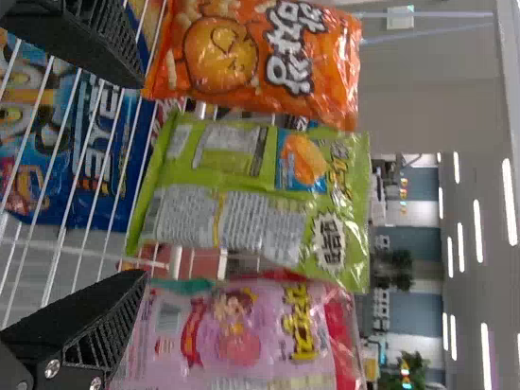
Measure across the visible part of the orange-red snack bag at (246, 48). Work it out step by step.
Physical size ≈ 20.9 cm
Opposite edges: (161, 35), (359, 67)
Apparent size = √((359 - 161)² + (67 - 35)²) = 201 px
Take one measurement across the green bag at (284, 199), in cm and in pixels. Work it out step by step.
Physical size ≈ 21.6 cm
Opposite edges: (146, 177), (367, 213)
Apparent size = √((367 - 146)² + (213 - 177)²) = 224 px
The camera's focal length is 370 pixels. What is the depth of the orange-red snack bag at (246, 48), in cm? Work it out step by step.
Depth = focal length · physical size / apparent size = 370 · 20.9 / 201 = 38.5 cm
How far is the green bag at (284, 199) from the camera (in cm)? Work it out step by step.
Depth = focal length · physical size / apparent size = 370 · 21.6 / 224 = 35.7 cm
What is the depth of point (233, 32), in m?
0.374
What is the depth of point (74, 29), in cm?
11.7
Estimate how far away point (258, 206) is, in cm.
32.7
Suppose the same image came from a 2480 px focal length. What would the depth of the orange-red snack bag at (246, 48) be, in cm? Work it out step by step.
Depth = focal length · physical size / apparent size = 2480 · 20.9 / 201 = 257.9 cm
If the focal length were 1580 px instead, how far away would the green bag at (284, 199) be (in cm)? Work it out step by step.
Depth = focal length · physical size / apparent size = 1580 · 21.6 / 224 = 152.4 cm
